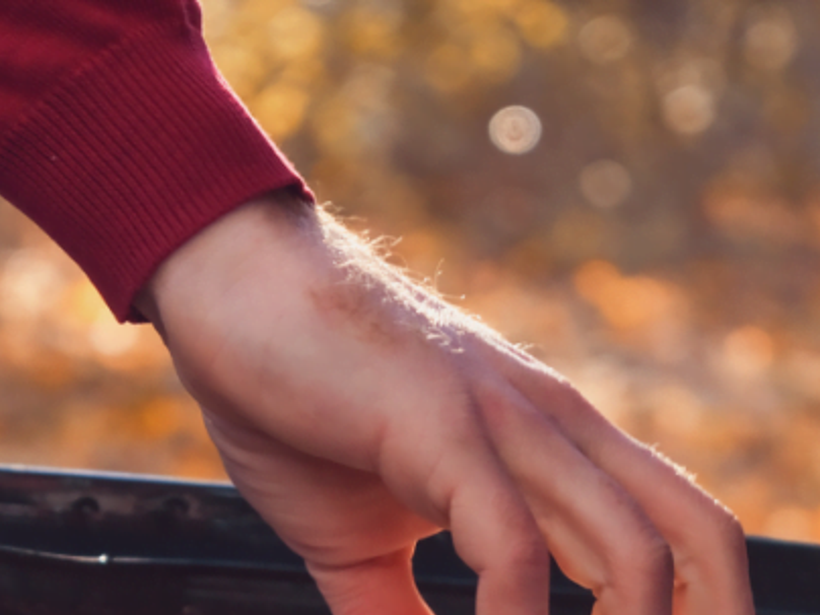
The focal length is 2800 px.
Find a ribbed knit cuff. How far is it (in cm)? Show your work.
Location: (139, 159)
Edges: (27, 212), (242, 104)
Apparent size = sqrt((242 - 27)**2 + (212 - 104)**2) = 241 px
Physical size ~ 7.7 cm
Distance = focal length * physical size / apparent size = 2800 * 7.7 / 241 = 89.5 cm
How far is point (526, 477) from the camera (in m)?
0.823
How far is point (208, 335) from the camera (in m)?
0.885
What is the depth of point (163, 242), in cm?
88.7
